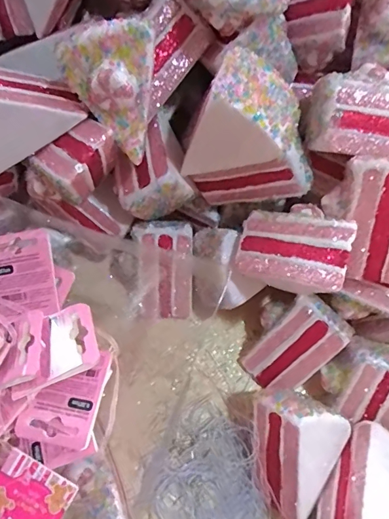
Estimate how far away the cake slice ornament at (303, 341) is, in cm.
35.0
